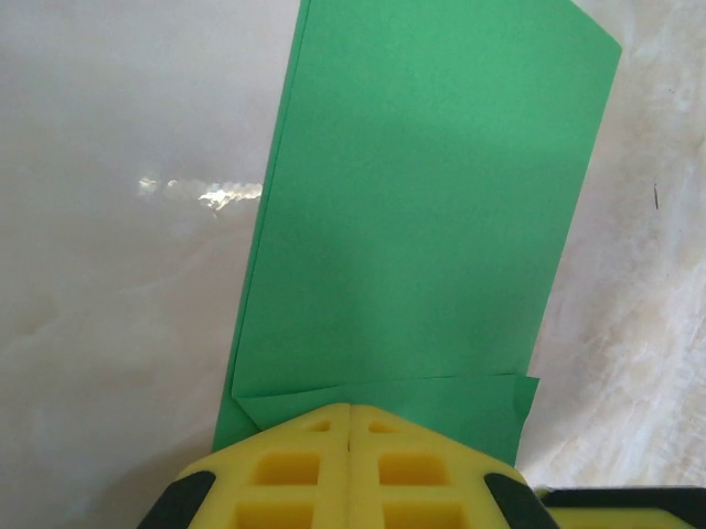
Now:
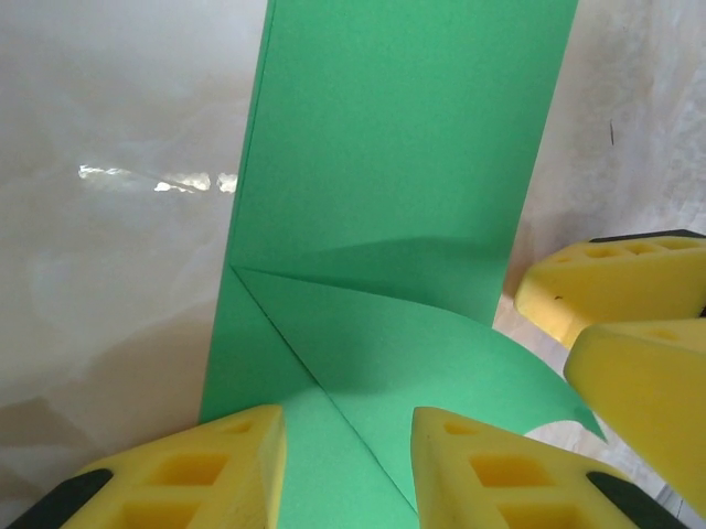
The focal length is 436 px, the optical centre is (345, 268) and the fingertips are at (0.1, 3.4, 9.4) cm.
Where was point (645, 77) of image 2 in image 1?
[694, 137]
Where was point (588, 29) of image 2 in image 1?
[627, 99]
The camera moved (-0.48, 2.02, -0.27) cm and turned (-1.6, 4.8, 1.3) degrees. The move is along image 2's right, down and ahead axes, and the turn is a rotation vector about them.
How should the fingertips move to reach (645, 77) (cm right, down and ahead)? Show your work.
Match in image 1: (694, 137)
Lens distortion: small
With the camera's turn undone = (694, 137) rotated by (1.6, -4.8, -1.3) degrees = (637, 125)
Shift in y = 125 − 77 = 48 px
Pixels from centre = 125 − 268 = -143 px
Depth = (focal length × move down − pixels from centre × move ahead) ÷ shift = (436 × 2.02 − (-143) × (-0.27)) ÷ 48 = (880.72 − 38.61) ÷ 48 = 842.11 ÷ 48 = 17.5 cm
Right of the camera ≈ 12.2 cm
Down from the camera ≈ -7.8 cm
From the fingertips = (right, down, depth) − fingertips = (12.2, -7.8, 17.5) − (0.1, 3.4, 9.4) = (12.1, -11.2, 8.1) cm
Between the fingers? no
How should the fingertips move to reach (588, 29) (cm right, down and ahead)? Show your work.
Match in image 1: (627, 99)
Lens distortion: small
With the camera's turn undone = (627, 99) rotated by (1.6, -4.8, -1.3) degrees = (577, 88)
Shift in y = 88 − 29 = 59 px
Pixels from centre = 88 − 268 = -180 px
Depth = (focal length × move down − pixels from centre × move ahead) ÷ shift = (436 × 2.02 − (-180) × (-0.27)) ÷ 59 = (880.72 − 48.6) ÷ 59 = 832.12 ÷ 59 = 14.1 cm
Right of the camera ≈ 8.0 cm
Down from the camera ≈ -7.9 cm
From the fingertips = (right, down, depth) − fingertips = (8.0, -7.9, 14.1) − (0.1, 3.4, 9.4) = (7.9, -11.3, 4.7) cm
Between the fingers? no
